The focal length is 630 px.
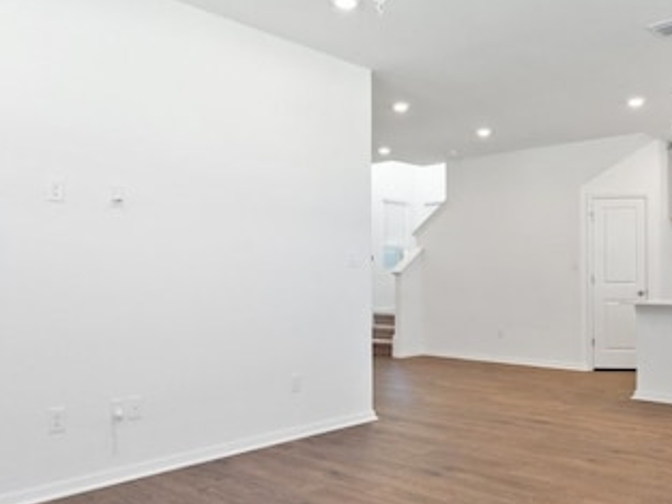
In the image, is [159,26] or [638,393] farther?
[638,393]

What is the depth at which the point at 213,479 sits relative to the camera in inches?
148

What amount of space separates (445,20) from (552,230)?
4.37m

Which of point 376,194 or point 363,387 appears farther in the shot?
point 376,194

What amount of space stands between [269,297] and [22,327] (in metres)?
1.52

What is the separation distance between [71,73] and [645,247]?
6225 millimetres

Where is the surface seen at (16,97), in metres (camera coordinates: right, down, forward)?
(-1.59, -0.78, 3.56)

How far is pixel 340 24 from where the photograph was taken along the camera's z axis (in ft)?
14.2

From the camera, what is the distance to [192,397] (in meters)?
4.13

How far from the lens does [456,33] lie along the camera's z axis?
4.33 metres

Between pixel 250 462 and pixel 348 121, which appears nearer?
pixel 250 462

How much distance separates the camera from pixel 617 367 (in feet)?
23.6

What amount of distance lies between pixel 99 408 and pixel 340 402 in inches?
70.3

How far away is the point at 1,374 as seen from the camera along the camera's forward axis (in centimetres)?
345

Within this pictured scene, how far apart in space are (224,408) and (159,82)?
6.82 ft

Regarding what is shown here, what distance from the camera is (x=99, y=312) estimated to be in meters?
3.79

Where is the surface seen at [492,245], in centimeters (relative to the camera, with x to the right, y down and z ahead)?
(215, -8, 843)

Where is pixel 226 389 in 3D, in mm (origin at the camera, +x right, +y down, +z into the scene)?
(-694, 911, 4286)

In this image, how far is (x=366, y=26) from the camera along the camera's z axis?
4.32 metres

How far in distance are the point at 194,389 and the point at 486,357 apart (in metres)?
5.18

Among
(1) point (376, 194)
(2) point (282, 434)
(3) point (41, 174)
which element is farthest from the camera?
(1) point (376, 194)

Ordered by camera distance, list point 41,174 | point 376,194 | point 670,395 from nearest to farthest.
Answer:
point 41,174 < point 670,395 < point 376,194

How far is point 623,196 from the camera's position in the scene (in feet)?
23.9
